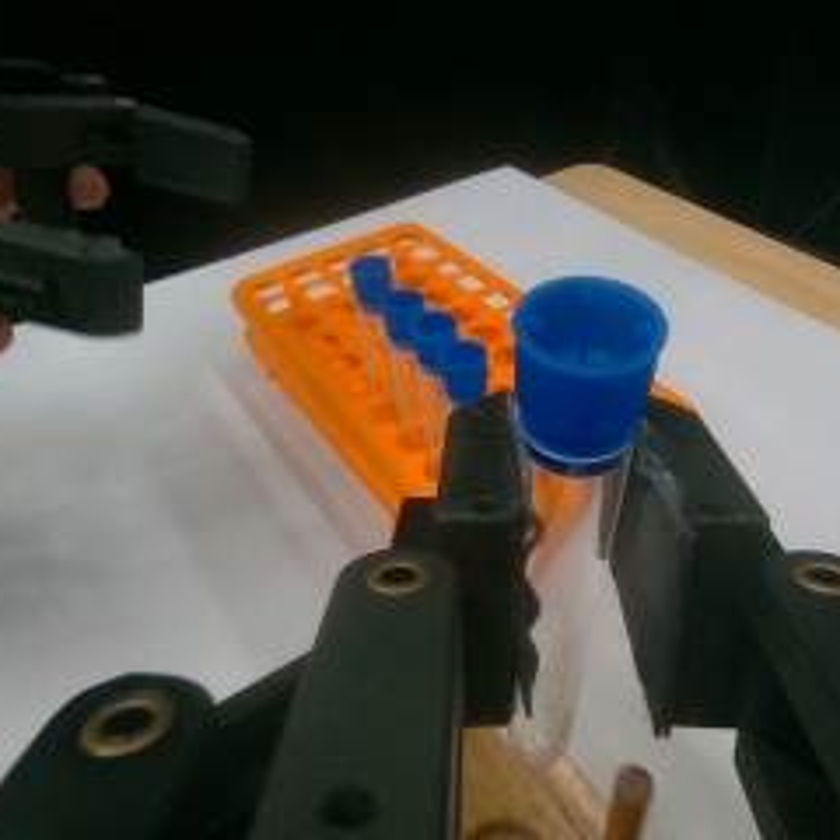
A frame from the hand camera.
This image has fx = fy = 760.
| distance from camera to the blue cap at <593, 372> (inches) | 2.8 |
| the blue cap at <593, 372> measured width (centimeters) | 1.3 |
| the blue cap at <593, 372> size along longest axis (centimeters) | 2.1 |
